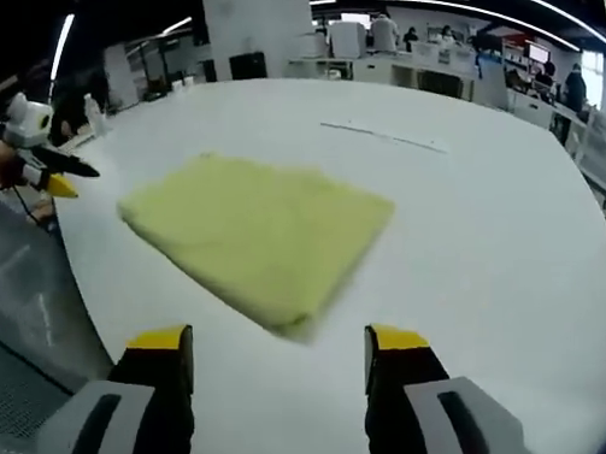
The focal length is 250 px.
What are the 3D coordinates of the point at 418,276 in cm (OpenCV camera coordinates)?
(11.3, 4.8, 22.8)

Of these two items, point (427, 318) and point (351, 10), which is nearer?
point (427, 318)

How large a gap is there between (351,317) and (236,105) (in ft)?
2.695

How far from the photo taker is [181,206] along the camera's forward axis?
1.127 ft

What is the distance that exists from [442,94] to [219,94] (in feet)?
9.109

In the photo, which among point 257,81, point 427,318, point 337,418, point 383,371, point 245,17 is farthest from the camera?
point 245,17

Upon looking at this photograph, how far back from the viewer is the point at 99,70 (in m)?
3.209

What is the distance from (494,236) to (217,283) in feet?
1.072

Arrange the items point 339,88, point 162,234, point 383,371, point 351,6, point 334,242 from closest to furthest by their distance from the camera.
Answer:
point 383,371 → point 334,242 → point 162,234 → point 339,88 → point 351,6

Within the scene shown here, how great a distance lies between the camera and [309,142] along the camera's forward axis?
0.482m

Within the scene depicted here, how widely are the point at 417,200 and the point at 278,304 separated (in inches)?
8.90

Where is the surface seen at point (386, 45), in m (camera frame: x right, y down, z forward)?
(1.472, -2.978, 3.294)

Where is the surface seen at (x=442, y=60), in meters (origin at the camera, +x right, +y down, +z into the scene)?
(1.309, -1.458, 1.683)

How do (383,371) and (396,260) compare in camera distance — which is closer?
(383,371)

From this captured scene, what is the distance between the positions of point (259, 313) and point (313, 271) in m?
0.066

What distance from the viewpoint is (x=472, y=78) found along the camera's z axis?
5.046 feet

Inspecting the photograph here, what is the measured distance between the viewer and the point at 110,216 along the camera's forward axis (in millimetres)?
347

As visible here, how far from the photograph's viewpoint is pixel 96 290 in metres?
0.228

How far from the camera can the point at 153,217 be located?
0.330m

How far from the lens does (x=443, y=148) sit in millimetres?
440

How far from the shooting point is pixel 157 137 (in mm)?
640

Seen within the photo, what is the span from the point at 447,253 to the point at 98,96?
19.834 feet

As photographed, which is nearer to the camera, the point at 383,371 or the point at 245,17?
the point at 383,371
